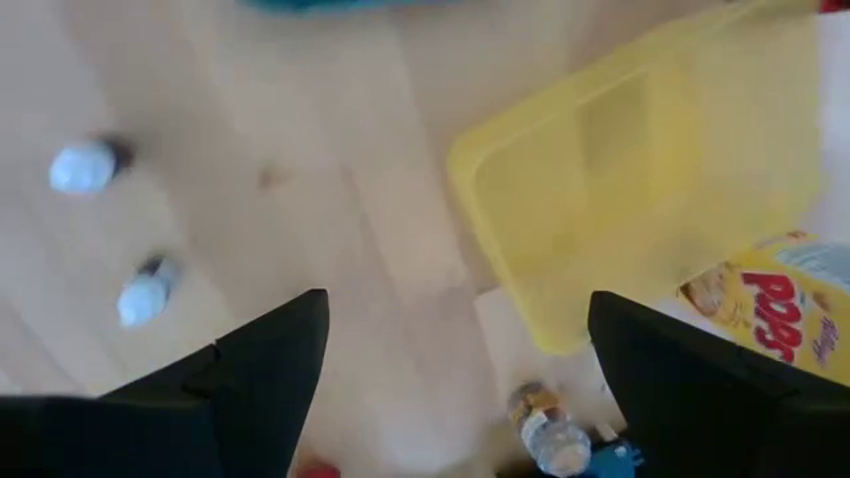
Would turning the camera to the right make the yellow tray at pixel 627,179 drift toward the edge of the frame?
No.
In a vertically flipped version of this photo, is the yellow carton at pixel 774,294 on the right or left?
Right.
